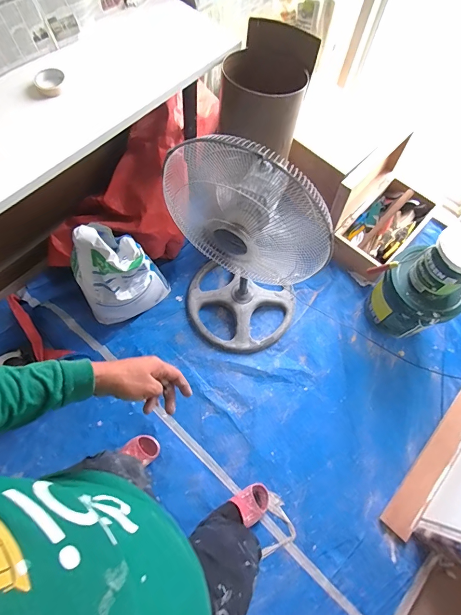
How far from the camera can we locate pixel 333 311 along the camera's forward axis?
1624 millimetres

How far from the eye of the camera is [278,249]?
904mm

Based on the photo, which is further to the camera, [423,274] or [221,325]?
[221,325]

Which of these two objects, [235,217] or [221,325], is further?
[221,325]

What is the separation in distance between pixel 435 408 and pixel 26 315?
174.0 cm

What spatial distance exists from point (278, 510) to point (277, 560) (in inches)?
6.12

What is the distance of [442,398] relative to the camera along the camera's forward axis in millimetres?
1479

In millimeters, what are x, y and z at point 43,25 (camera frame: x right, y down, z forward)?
(-532, -802, 1002)

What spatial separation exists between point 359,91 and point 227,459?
178.1cm

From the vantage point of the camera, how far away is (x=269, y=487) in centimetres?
133.7

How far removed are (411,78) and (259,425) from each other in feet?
5.602

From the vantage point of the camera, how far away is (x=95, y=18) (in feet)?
3.612

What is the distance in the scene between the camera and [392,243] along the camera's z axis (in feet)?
5.294

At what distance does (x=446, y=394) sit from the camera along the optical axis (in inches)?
58.49

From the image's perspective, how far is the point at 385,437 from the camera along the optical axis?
1.420 metres

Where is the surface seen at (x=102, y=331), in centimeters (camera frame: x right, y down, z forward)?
(-56.6, 10.6, 155.6)

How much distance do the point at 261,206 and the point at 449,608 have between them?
5.293 ft

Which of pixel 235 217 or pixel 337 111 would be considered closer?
pixel 235 217

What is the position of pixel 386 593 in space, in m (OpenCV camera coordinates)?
(0.542, 0.991, 1.223)

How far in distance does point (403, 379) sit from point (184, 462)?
0.966 metres

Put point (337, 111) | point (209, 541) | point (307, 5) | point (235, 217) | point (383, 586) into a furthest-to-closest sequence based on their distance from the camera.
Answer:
point (337, 111) → point (307, 5) → point (383, 586) → point (235, 217) → point (209, 541)

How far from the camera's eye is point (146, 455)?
132.3 centimetres

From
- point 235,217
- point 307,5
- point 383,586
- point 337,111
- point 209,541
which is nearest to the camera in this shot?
point 209,541
